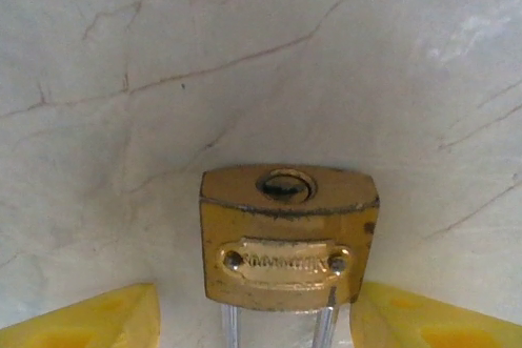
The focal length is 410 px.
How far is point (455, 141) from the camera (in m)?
0.072
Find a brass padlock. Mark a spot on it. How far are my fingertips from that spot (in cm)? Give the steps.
Where the fingertips would meet: at (254, 304), depth ≈ 9.3 cm
Brass padlock: at (286, 237), depth ≈ 6.8 cm
Forward = object depth - fingertip depth = 6.8 - 9.3 = -2.5 cm
Right of the fingertips ≈ 0.5 cm
Down from the fingertips ≈ -2.1 cm
Distance = √(forward² + right² + down²) = √((-2.5)² + 0.5² + (-2.1)²) = 3.3 cm
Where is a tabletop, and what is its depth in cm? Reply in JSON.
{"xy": [362, 11], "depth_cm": 6.0}
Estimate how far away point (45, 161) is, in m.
0.076
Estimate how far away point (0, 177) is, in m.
0.078
